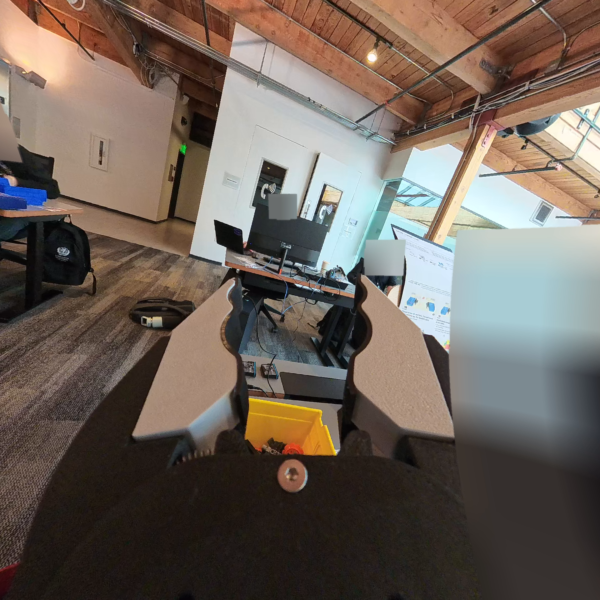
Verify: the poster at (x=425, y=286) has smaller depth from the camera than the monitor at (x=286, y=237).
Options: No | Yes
Yes
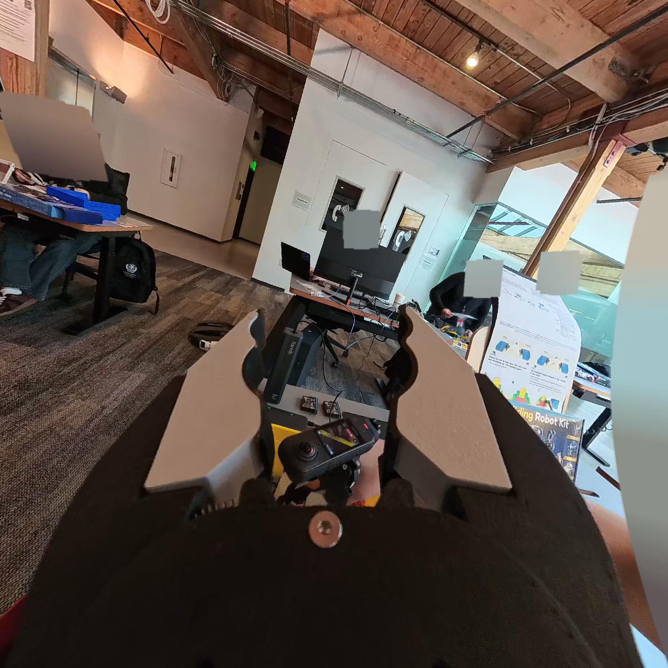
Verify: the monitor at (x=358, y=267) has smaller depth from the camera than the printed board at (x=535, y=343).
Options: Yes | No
No
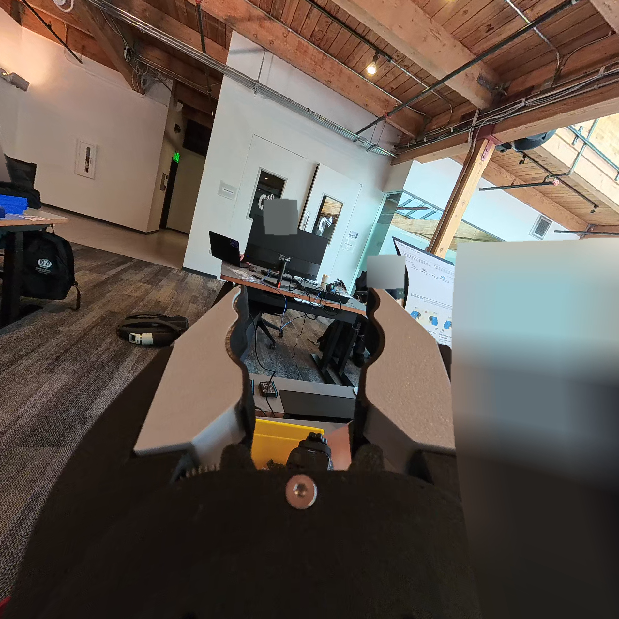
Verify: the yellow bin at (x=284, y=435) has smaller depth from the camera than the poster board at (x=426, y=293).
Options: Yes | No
Yes
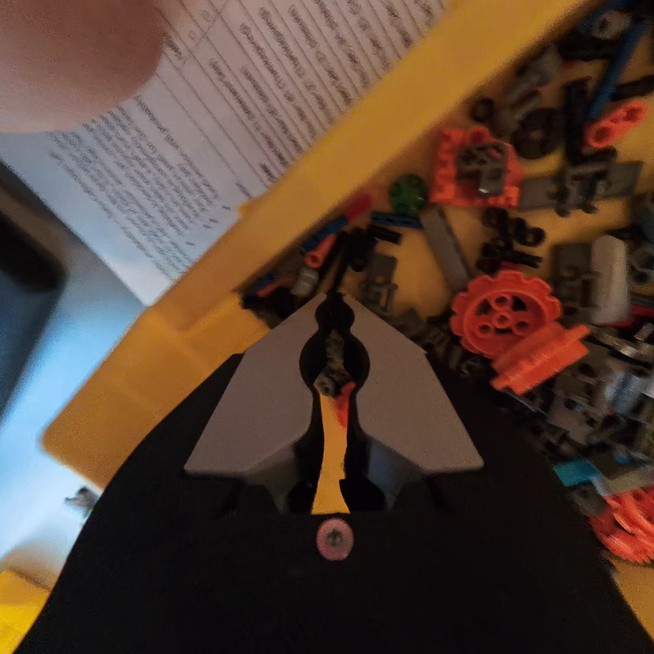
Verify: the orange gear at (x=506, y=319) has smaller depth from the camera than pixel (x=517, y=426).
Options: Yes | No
Yes
